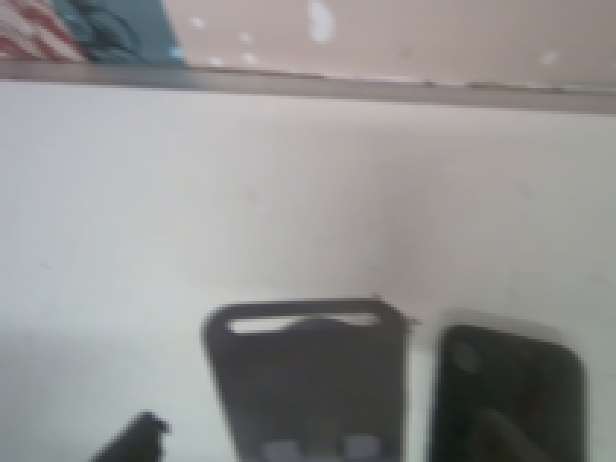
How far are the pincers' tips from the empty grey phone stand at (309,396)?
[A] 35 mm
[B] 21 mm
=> [B] 21 mm
